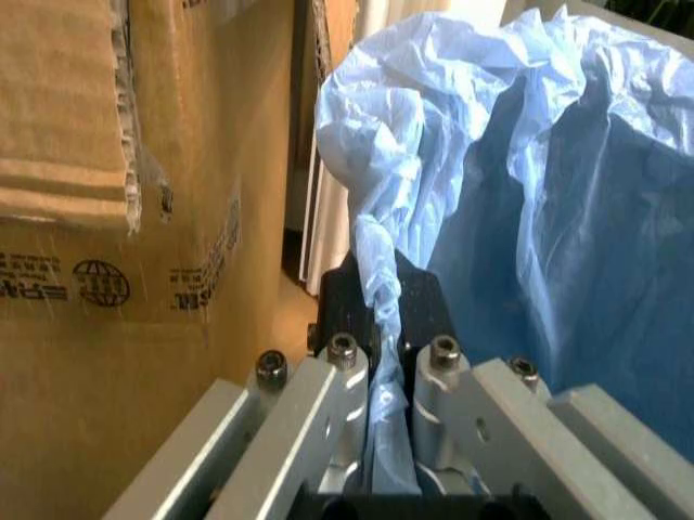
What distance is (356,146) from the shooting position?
0.114 meters

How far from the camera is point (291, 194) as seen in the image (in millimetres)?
645

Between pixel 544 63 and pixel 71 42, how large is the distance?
0.153 m

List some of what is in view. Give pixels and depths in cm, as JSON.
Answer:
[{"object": "light-blue bag", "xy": [378, 294], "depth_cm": 10.2}]

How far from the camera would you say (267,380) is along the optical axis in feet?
0.294

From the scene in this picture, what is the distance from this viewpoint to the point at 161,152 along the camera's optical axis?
15.4 centimetres

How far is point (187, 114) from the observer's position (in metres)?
0.150

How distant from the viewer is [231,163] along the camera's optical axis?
0.715 feet

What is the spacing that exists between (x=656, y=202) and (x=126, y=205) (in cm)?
22.4

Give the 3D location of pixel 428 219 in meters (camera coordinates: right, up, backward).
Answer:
(0.032, 0.012, -0.134)

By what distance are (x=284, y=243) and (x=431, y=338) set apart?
61.3 cm

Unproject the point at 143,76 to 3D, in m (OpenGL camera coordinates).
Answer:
(-0.080, 0.055, -0.139)

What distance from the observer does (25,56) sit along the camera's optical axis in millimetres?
100

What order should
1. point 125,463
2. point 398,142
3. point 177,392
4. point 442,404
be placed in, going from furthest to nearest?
point 125,463 > point 177,392 > point 398,142 > point 442,404

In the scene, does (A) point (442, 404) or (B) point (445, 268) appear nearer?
(A) point (442, 404)

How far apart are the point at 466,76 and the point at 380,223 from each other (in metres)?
0.051

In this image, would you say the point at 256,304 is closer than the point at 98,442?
No

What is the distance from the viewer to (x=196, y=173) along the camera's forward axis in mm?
167
